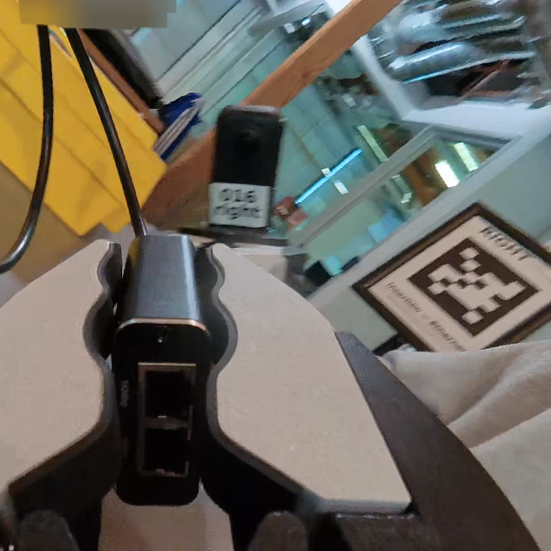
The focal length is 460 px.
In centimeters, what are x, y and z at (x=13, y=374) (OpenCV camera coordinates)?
(-4.7, 1.8, 7.4)

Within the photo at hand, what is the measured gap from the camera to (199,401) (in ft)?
0.333

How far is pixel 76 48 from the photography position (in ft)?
0.668

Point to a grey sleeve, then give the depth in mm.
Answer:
(543, 473), 354 mm

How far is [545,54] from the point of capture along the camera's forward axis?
273.8cm

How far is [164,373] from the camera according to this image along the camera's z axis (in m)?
0.098

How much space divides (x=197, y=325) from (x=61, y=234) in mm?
314

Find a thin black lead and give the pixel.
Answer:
(101,114)

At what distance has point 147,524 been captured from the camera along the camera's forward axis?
0.213 metres

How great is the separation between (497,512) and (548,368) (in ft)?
1.326

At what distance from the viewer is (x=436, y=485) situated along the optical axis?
0.234ft

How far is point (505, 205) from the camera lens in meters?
3.343

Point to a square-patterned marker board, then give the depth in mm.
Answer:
(472, 281), 953 mm

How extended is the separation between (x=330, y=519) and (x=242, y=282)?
0.055 m

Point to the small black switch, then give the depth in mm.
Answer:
(158,401), 99 mm

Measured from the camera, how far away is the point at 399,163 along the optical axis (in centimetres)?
422.1

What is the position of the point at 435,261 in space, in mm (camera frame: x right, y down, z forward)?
(284, -23, 980)
